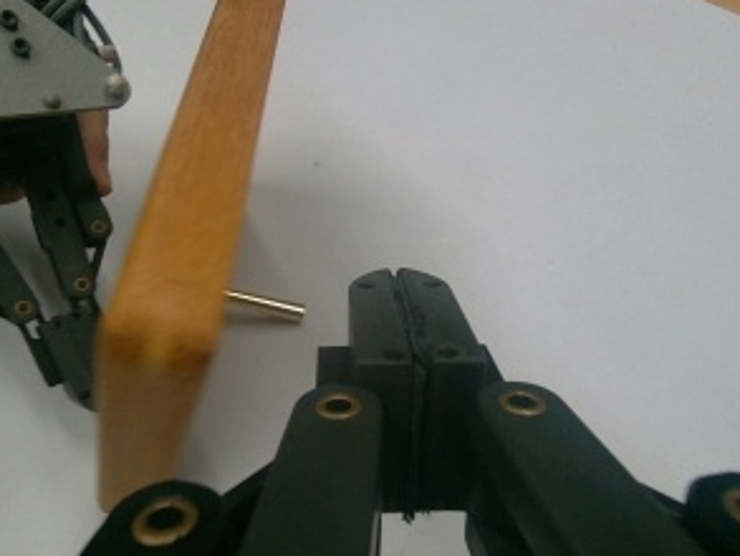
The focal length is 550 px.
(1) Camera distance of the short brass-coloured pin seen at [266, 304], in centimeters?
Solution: 24
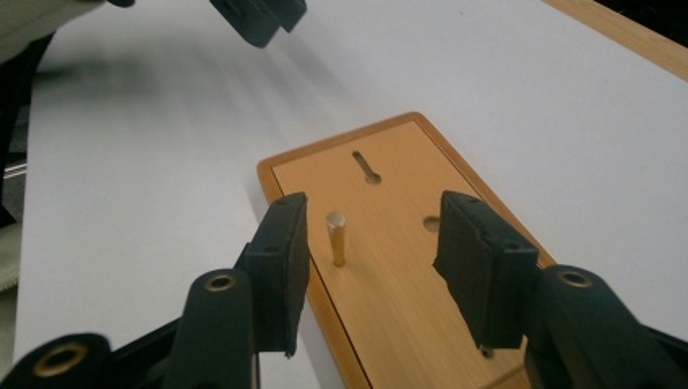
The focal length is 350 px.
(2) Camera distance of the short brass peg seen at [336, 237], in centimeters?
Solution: 18
